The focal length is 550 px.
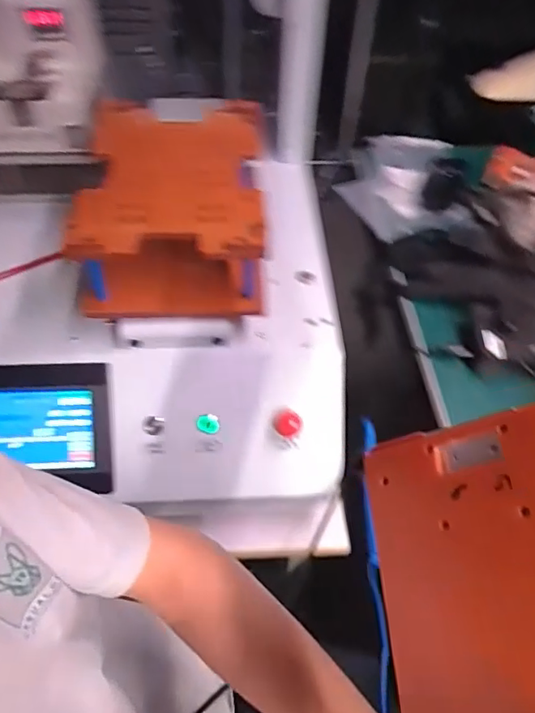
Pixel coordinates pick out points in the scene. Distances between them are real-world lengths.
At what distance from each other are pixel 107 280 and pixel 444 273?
1.281 feet

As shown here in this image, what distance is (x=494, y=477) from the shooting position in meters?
0.230

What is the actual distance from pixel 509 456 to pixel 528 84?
1359 millimetres

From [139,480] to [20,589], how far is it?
0.292m

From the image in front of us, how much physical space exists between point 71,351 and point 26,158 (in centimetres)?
23.6

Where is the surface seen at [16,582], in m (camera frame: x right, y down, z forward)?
(-0.142, 0.128, 0.311)

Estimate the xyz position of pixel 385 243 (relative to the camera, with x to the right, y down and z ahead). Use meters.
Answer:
(0.148, -0.142, 0.687)

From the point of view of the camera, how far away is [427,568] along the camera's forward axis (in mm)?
249

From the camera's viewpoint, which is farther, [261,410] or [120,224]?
[261,410]

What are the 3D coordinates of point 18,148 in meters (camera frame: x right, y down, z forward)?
(-0.282, -0.235, 0.620)

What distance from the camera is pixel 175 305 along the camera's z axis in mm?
588

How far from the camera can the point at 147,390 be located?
1.956ft

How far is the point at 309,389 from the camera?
61.8 centimetres

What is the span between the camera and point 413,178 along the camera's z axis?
75.8cm

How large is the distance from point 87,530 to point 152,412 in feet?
0.836

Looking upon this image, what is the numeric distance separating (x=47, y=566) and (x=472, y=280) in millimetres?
537

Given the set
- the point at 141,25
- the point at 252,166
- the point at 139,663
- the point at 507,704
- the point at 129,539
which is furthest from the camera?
the point at 141,25

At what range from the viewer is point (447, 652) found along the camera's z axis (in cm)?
23.7

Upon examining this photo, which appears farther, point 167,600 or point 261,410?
point 261,410

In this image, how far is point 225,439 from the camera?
60.8 cm

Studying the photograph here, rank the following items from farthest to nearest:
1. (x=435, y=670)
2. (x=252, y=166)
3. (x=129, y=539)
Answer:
1. (x=252, y=166)
2. (x=129, y=539)
3. (x=435, y=670)

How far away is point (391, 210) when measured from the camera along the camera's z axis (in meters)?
0.714
